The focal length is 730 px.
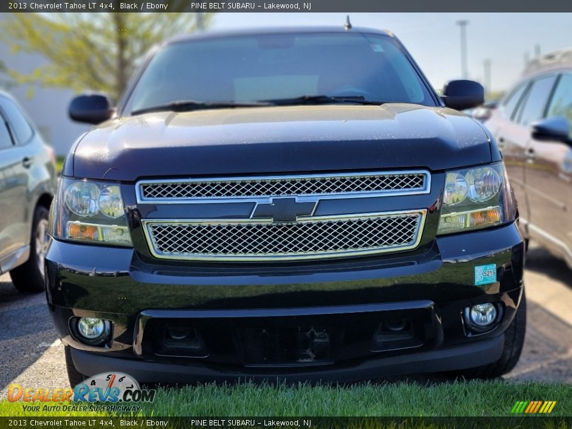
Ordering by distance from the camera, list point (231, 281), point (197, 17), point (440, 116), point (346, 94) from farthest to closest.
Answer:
point (197, 17) → point (346, 94) → point (440, 116) → point (231, 281)

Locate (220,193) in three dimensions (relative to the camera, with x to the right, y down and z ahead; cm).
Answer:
(-27, -8, 292)

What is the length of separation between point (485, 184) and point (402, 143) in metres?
0.41

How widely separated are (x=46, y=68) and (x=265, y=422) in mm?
24952

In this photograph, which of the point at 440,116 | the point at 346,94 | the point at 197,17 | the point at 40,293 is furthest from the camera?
the point at 197,17

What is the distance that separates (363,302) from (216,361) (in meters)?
0.65

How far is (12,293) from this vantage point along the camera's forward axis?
5.59 meters

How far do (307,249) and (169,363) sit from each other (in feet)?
2.39

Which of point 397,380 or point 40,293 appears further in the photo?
point 40,293

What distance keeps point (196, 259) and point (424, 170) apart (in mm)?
1002

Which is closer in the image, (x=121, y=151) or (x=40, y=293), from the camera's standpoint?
(x=121, y=151)

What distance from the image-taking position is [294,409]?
9.13ft

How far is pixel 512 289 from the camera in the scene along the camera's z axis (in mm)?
3082

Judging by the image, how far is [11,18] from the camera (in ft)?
77.2

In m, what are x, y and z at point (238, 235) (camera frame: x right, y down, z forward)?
(-0.19, 0.09, 2.92)

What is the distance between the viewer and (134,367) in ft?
9.80

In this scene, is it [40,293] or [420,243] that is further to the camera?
[40,293]

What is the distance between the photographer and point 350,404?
9.44ft

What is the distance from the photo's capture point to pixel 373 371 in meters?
3.00

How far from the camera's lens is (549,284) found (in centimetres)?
686

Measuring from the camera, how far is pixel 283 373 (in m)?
2.97

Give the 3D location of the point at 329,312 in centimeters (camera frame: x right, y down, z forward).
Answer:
(17, 38, 285)

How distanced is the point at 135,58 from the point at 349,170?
22011mm
